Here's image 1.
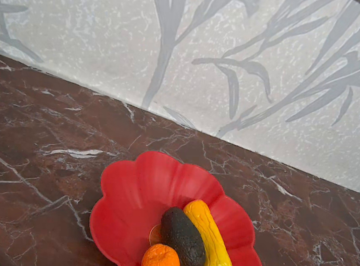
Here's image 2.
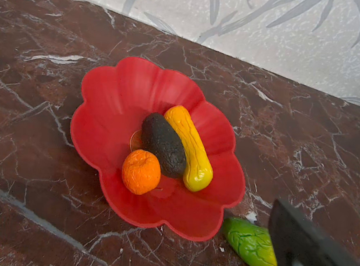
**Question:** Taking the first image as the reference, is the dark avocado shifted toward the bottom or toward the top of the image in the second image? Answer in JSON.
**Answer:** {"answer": "toward the top"}

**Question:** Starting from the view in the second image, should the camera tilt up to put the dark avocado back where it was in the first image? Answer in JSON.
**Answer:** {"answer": "yes"}

